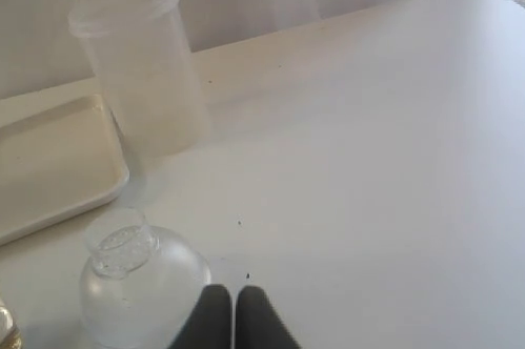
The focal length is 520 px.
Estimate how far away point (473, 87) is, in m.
0.477
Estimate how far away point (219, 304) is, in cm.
10.8
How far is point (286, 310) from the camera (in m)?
0.328
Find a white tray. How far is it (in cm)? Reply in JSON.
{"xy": [53, 165], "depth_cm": 55.4}
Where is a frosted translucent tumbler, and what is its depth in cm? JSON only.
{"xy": [129, 31], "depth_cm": 43.5}
